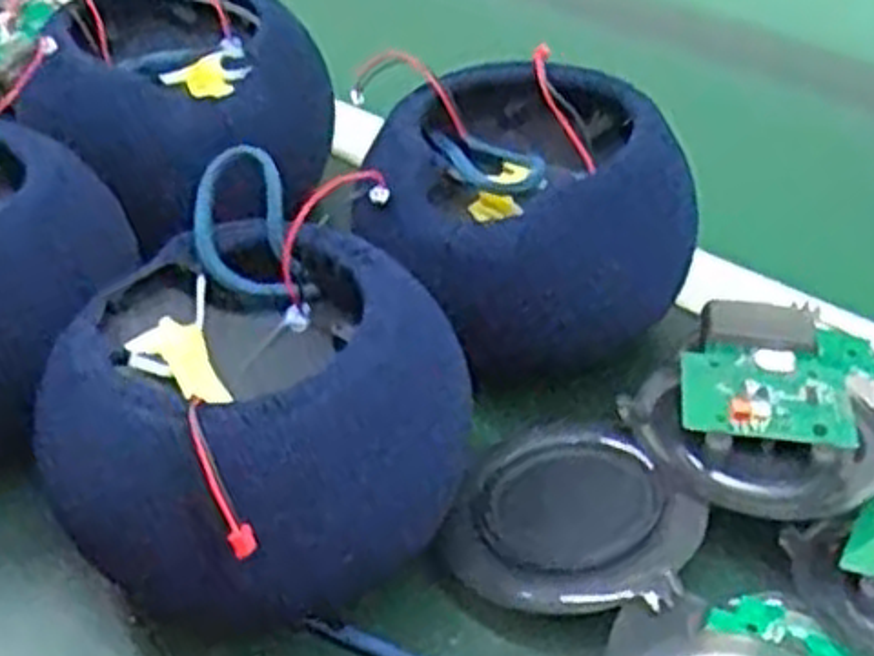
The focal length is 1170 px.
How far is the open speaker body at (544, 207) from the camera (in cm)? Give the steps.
Edge pixels: (351, 220), (698, 220)
Real size ≈ 13.8 cm
Size in the image = 698 − 351 = 347 px
Depth = focal length × real size ÷ size in the image = 1170 × 13.8 ÷ 347 = 46.5 cm
